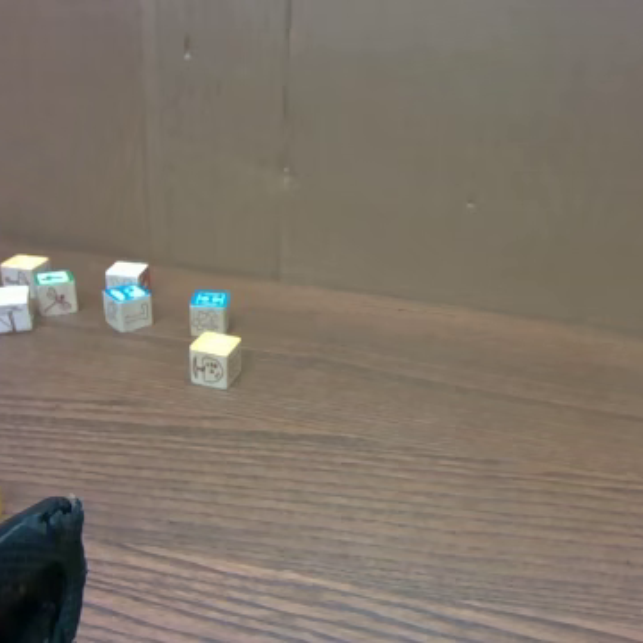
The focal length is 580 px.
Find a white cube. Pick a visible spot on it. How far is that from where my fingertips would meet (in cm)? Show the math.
Where the fingertips would meet: at (390, 531), depth ≈ 9.5 cm
White cube: at (8, 300), depth ≈ 47.1 cm
Ahead = object depth − fingertip depth = 47.1 − 9.5 = 37.6 cm
Right of the fingertips ≈ -31.5 cm
Down from the fingertips ≈ -4.9 cm
Distance = √(ahead² + right² + down²) = √(37.6² + (-31.5)² + (-4.9)²) = 49.3 cm
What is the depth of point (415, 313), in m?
0.61
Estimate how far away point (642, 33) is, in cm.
50.2
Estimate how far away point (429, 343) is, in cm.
54.8
